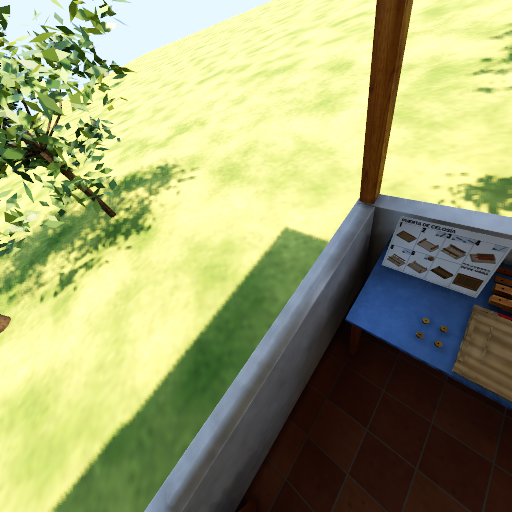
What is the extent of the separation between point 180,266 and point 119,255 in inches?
58.88

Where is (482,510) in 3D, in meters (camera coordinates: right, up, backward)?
(1.220, -1.371, -1.144)

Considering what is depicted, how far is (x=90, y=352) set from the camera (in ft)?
8.973

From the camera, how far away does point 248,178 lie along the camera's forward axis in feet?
13.203

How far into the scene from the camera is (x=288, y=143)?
170.91 inches

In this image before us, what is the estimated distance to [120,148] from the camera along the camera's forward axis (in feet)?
26.073

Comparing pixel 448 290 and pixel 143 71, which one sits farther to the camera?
pixel 143 71

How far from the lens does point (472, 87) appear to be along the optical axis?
3.564m

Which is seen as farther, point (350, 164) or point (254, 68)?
point (254, 68)

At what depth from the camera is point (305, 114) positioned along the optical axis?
4886mm

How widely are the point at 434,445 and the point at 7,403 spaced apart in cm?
448.4

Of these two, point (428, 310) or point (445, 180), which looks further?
point (445, 180)

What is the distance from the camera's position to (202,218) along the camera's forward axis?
12.195 ft

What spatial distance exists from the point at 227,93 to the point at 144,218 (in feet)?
21.306

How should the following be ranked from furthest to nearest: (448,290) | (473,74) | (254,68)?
1. (254,68)
2. (473,74)
3. (448,290)

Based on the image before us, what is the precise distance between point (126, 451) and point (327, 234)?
302.6 centimetres

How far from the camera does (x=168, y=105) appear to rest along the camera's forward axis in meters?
9.728

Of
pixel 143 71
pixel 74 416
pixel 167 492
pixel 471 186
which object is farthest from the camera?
pixel 143 71

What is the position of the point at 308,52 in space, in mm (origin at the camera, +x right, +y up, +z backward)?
(1935, 7500, -7828)

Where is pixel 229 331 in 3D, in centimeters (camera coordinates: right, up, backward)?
(-29.0, -82.5, -232.2)

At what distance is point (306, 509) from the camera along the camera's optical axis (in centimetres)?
133.3

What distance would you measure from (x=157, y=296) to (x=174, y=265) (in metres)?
0.515

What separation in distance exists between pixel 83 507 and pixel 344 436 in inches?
89.21
